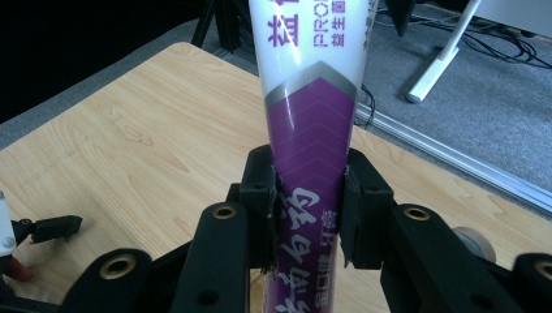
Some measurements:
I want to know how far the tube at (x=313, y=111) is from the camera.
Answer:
about 3.1 in
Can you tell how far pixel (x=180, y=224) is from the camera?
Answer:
about 12.7 in
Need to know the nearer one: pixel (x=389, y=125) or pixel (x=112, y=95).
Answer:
pixel (x=112, y=95)
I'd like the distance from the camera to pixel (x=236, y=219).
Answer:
about 2.7 in
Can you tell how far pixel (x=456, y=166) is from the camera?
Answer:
about 41.7 in
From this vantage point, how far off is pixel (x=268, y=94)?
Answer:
about 3.3 in
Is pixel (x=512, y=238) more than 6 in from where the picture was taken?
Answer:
yes
